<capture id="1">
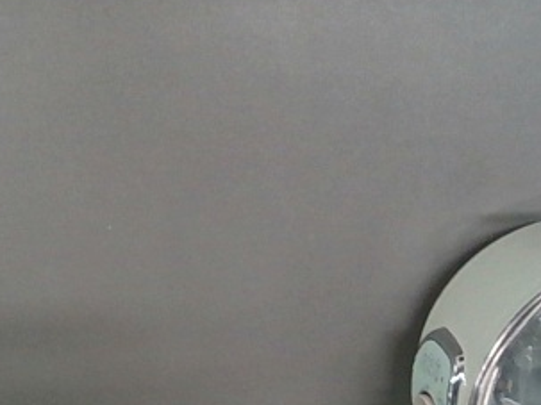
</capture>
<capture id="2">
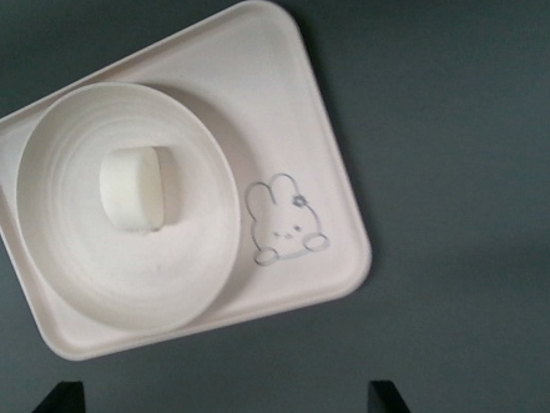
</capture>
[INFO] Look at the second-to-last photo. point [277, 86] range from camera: 550 millimetres
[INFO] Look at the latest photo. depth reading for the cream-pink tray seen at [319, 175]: 344 millimetres
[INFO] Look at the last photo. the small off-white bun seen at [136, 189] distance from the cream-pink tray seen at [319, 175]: 132 millimetres
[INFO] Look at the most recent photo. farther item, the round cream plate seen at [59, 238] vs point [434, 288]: the round cream plate seen at [59, 238]
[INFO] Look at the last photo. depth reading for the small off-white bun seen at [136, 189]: 347 millimetres
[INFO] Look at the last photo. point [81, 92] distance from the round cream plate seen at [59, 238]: 124 millimetres
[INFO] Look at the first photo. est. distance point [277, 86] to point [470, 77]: 150 millimetres
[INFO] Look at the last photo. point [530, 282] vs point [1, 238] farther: point [1, 238]
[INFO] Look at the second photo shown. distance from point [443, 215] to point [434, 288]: 52 millimetres
